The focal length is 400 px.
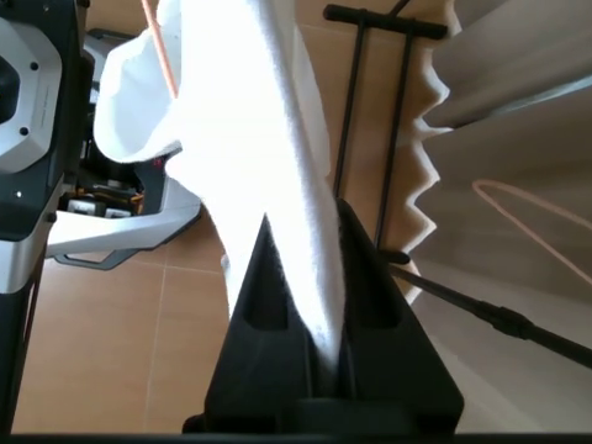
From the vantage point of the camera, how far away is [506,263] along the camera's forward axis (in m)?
0.922

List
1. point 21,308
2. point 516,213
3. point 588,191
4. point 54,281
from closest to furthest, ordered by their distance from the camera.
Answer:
point 21,308 < point 588,191 < point 516,213 < point 54,281

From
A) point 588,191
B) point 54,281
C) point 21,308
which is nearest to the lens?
point 21,308

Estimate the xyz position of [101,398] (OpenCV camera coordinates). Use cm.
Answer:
(-63.0, 57.4, 125.3)

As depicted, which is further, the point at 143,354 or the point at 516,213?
the point at 143,354

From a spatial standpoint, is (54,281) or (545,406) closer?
(545,406)

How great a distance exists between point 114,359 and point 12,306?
1.025 m

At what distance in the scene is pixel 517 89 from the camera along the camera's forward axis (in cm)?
91.8

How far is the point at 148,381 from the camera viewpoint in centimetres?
126.8

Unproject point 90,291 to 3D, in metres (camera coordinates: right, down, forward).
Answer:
(-0.650, 0.220, 1.226)

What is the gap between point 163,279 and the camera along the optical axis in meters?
1.261

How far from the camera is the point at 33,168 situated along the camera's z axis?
38.0cm

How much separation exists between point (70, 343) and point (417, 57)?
1431 mm

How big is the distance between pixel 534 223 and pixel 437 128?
55.2 cm

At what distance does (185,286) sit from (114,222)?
0.371 m

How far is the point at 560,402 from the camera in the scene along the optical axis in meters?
0.726

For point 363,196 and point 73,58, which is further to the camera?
point 363,196

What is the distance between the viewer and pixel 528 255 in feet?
2.810

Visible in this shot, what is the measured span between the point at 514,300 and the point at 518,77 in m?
0.504

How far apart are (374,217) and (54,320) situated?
42.05 inches

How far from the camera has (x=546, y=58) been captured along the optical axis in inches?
33.41

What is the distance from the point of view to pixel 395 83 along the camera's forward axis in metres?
1.277

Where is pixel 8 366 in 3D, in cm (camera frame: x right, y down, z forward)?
(-26.4, 13.3, 34.9)
